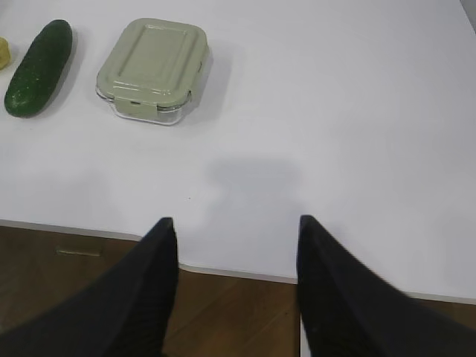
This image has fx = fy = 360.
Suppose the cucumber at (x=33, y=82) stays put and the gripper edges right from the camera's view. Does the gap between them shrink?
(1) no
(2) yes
(1) no
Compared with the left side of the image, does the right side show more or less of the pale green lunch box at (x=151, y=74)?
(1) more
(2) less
(2) less
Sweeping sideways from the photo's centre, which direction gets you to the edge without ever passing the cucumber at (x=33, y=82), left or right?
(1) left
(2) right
(2) right
